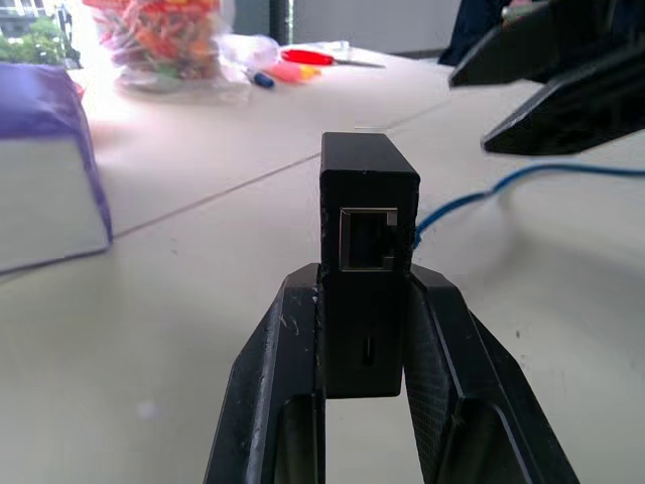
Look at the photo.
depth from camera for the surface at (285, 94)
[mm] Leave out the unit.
453
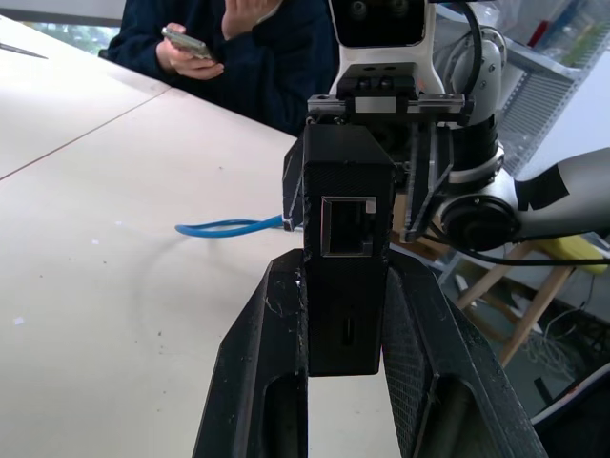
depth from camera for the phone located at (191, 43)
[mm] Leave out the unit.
589
